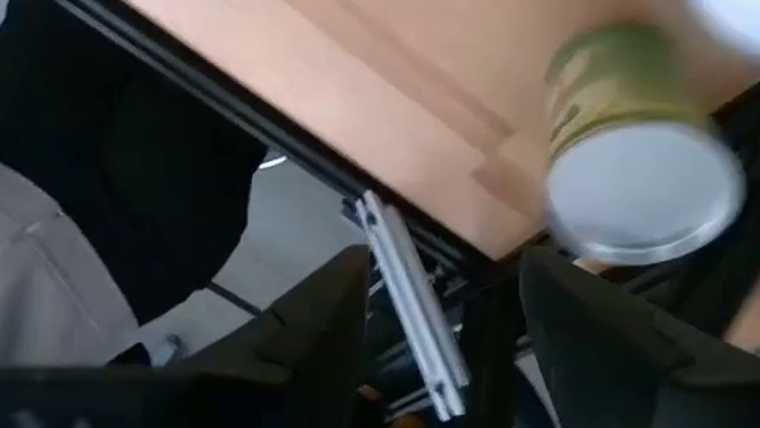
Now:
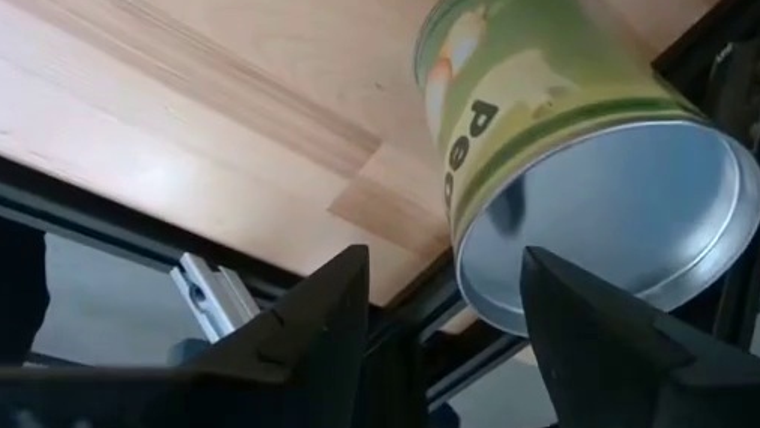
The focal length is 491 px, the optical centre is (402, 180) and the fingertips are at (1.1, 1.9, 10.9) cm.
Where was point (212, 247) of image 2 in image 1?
[385, 189]
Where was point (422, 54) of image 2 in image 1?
[550, 75]
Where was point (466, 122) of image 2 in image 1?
[562, 116]
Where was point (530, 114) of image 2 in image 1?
[595, 114]
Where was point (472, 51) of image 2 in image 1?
[577, 75]
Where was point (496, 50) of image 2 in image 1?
[591, 76]
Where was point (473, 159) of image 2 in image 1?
[560, 137]
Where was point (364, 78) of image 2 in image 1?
[509, 87]
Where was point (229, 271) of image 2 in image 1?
[395, 208]
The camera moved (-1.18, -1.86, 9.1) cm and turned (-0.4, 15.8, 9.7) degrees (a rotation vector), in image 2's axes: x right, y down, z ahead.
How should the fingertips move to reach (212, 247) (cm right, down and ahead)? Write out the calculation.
Same point in image 1: (385, 189)
Lens distortion: small
Without the rotation = (385, 189) rotated by (0.4, -15.8, -9.7) degrees = (247, 201)
Parallax in y = 201 - 247 = -46 px
Pixels from centre = 201 - 180 = 21 px
Depth = (focal length * move down - pixels from centre * move ahead) / parallax = (491 * (-1.86) - 21 * 9.1) / (-46) = (-913.26 - 191.1) / (-46) = -1104.36 / (-46) = 24.0 cm
Right of the camera = (x - centre x) * depth / focal length = (212 - 402) * 24.0 / 491 = -9.3 cm
Down from the camera = (y - centre y) * depth / focal length = (247 - 180) * 24.0 / 491 = 3.3 cm
From the fingertips = (right, down, depth) - fingertips = (-9.3, 3.3, 24.0) - (1.1, 1.9, 10.9) = (-10.4, 1.4, 13.1) cm
If I closed now, would that point be between the fingertips? no
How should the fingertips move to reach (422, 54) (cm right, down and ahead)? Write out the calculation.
Same point in image 1: (550, 75)
Lens distortion: small
Without the rotation = (550, 75) rotated by (0.4, -15.8, -9.7) degrees = (392, 64)
Parallax in x = 392 - 422 = -30 px
Pixels from centre = 392 - 402 = -10 px
Depth = (focal length * move right - pixels from centre * move ahead) / parallax = (491 * (-1.18) - (-10) * 9.1) / (-30) = (-579.38 - (-91)) / (-30) = -488.38 / (-30) = 16.3 cm
Right of the camera = (x - centre x) * depth / focal length = (422 - 402) * 16.3 / 491 = 0.7 cm
Down from the camera = (y - centre y) * depth / focal length = (54 - 180) * 16.3 / 491 = -4.2 cm
From the fingertips = (right, down, depth) - fingertips = (0.7, -4.2, 16.3) - (1.1, 1.9, 10.9) = (-0.4, -6.1, 5.4) cm
If I closed now, would that point be between the fingertips? no
